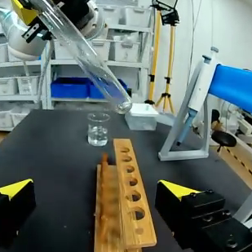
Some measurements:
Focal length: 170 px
Q: The point at (64,235) is how far from the camera (centimeters)? Answer in JSON.
A: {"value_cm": 21.9}
Q: Work out which of the pipette at (198,86) and the point at (189,66) is closer to the camera. Answer in JSON.
A: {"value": "pipette at (198,86)"}
Q: Using depth, how far is the point at (64,235) from the pipette at (198,86) (centimeters)? Answer in JSON.
A: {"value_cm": 36.9}
Q: What depth would a depth sensor at the camera report for the point at (12,88) (centimeters)? Answer in JSON.
A: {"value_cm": 170.9}
Q: Please compute the straight-line distance between the point at (12,88) and the point at (48,74). Answer in centimeters. Answer in JSON.
A: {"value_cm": 52.0}
Q: Tell me the distance from the viewpoint to the point at (48,74). Answer in centimeters. Answer in JSON.
A: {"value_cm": 169.6}
Q: depth from camera for the point at (236,186)
Answer in centimeters. Answer in JSON.
A: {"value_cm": 36.0}
Q: From where the camera stands, is the point at (10,80) or the point at (7,170) closer? Answer in JSON.
A: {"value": "point at (7,170)"}
